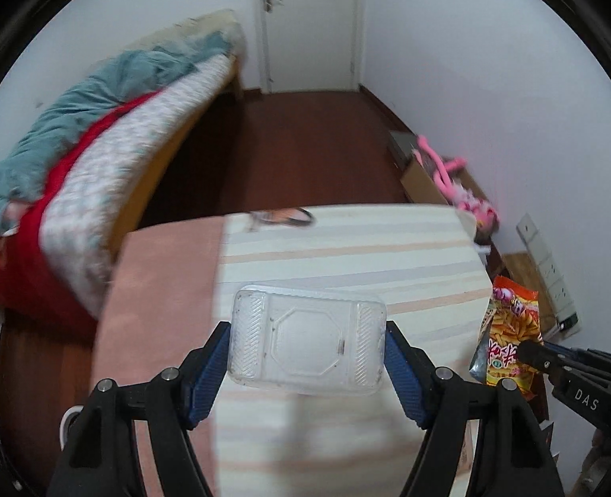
1. What is the distance between the camera and point (234, 121)? (Unit: centimetres) Return JSON.
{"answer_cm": 155.9}
2. Kindly provide the distance between point (205, 276) and point (236, 165). (Unit: centimetres) Return JSON.
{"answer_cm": 104.4}
3. How do point (236, 165) and point (333, 63) compare, which is closer to the camera? Return JSON.
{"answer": "point (236, 165)"}
4. I'm wondering how far point (451, 307) is from point (409, 170). (Unit: centimetres) Return JSON.
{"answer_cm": 80.9}
5. In this photo, does point (205, 276) lie less than 10 cm from the point the shot was taken from? Return JSON.
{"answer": false}
6. What is the true 3D distance from point (350, 101) to point (333, 63)? (Unit: centimetres) Return JSON.
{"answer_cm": 45.1}
7. Who's closer to the camera, point (409, 170) or point (451, 307)? Return JSON.
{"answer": "point (451, 307)"}
8. Camera-to-point (350, 101) range? (Unit: centimetres) Return JSON.
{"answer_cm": 179.9}
